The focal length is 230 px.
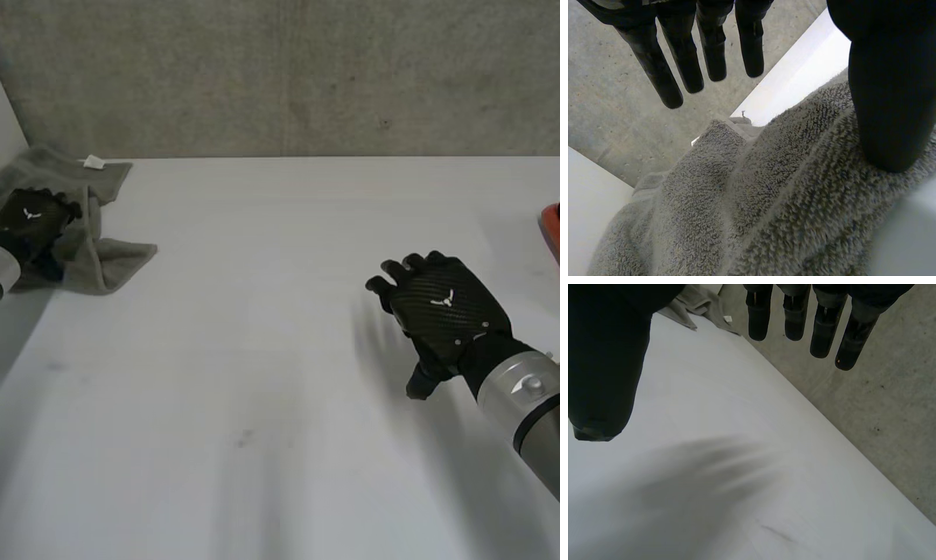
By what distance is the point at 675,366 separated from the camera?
0.357 metres

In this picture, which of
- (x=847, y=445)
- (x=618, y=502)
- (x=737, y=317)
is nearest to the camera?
(x=618, y=502)

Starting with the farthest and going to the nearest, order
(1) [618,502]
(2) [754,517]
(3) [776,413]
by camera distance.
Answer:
(3) [776,413]
(2) [754,517]
(1) [618,502]

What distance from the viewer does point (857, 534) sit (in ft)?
1.005

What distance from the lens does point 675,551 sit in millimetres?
158

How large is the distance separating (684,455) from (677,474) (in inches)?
1.02

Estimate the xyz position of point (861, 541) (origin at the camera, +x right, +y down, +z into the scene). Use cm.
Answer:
(15.0, 16.4, 30.1)

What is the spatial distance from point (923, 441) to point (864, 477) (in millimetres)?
204

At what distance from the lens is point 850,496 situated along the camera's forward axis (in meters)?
0.380

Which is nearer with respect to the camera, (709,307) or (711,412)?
(711,412)

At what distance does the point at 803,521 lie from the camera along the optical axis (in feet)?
0.860

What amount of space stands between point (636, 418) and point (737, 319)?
0.762 metres

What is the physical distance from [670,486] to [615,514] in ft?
0.155

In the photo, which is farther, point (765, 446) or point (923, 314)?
point (923, 314)

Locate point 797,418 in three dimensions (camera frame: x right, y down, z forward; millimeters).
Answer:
(108, -3, 516)

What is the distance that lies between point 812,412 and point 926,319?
1.149ft

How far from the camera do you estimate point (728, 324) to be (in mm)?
845

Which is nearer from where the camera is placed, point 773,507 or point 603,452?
point 603,452

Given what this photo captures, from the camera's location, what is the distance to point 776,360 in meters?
0.790

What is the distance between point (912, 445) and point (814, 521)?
455mm

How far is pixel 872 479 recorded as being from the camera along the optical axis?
1.707ft

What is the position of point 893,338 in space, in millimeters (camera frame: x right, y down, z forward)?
(375, -213, 588)

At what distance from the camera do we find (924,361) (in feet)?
1.811
